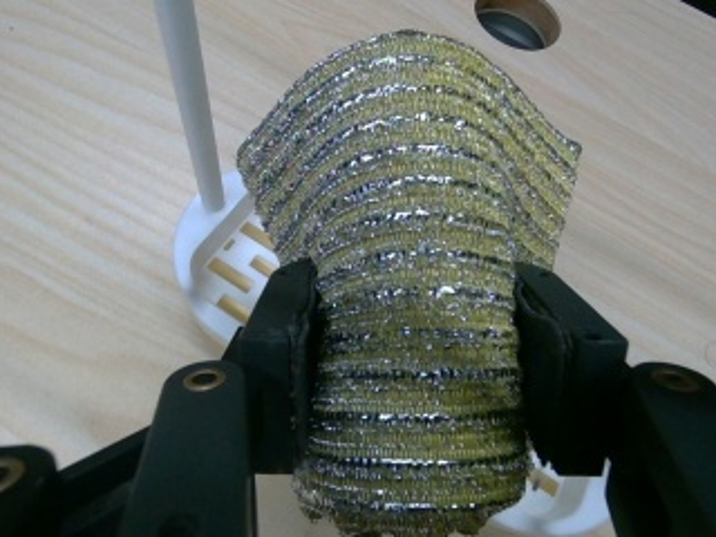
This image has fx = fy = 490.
<question>How much distance separates the camera from the white rack located at [218, 262]?
(A) 0.06 metres
(B) 0.17 metres
(C) 0.29 metres
(D) 0.10 metres</question>
<answer>B</answer>
<question>Please estimate how far pixel [457, 110] lies from pixel [356, 314].
(A) 0.04 metres
(B) 0.02 metres</question>
<answer>A</answer>
<question>How far away does pixel [356, 314] sit from the point where this was shot?
(A) 0.14 metres
(B) 0.05 metres
(C) 0.08 metres</question>
<answer>C</answer>
<question>Of pixel [318, 372] and pixel [589, 271], is the latter farther from the camera?
(A) No
(B) Yes</question>
<answer>B</answer>
